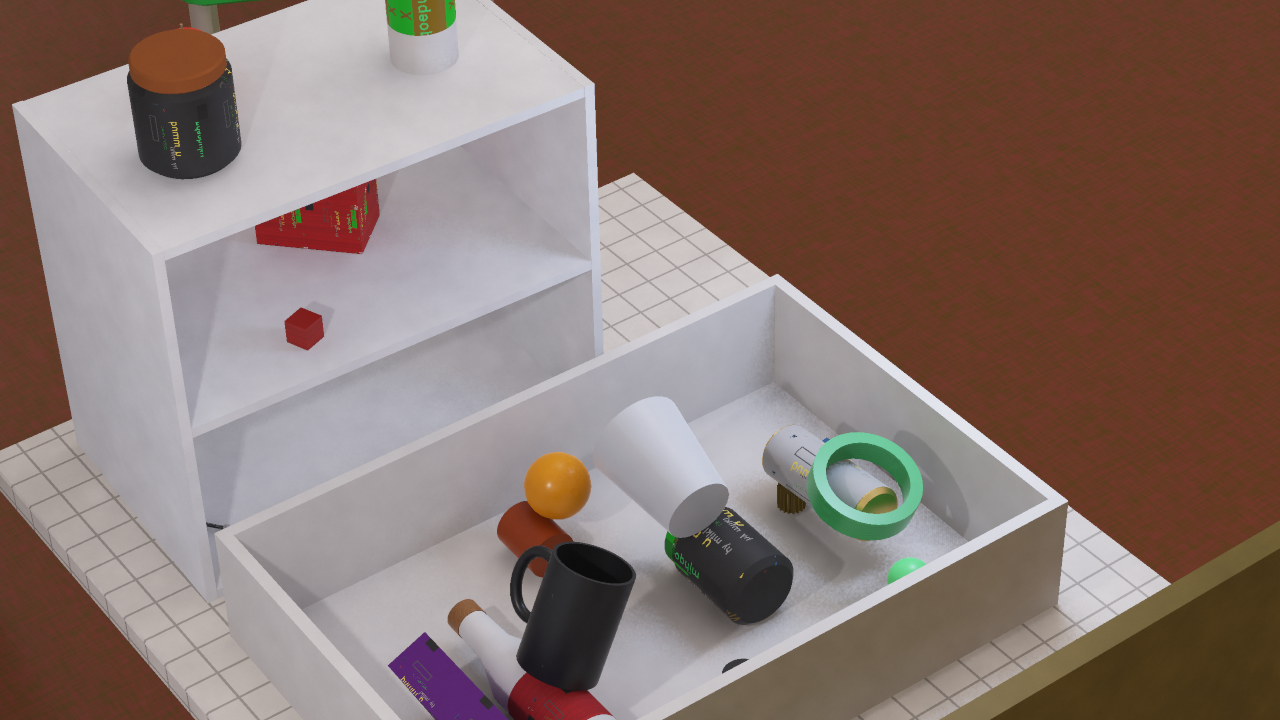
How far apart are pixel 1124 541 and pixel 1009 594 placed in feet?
3.765

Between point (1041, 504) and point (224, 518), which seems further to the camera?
point (224, 518)

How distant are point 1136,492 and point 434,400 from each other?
123.6 centimetres

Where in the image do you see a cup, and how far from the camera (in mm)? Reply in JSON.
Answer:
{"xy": [661, 466], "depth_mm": 2369}

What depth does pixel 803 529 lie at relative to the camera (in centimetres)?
250.5

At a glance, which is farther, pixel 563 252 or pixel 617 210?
pixel 617 210

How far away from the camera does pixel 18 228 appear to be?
13.286 feet

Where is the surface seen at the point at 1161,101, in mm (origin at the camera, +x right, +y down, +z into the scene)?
(797, -395, 4250)

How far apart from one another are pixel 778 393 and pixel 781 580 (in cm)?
30.6

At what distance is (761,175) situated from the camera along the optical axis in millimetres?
4118

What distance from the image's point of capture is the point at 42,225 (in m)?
2.444

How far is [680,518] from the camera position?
2.370 metres

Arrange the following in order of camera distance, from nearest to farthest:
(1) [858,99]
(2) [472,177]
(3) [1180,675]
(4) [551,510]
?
(3) [1180,675]
(4) [551,510]
(2) [472,177]
(1) [858,99]

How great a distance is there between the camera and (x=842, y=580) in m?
2.452

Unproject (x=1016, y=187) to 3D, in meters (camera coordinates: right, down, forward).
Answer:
(0.552, -0.253, 4.082)

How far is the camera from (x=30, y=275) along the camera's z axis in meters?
3.960

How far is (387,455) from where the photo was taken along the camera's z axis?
2416mm

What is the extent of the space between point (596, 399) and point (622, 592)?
12.77 inches
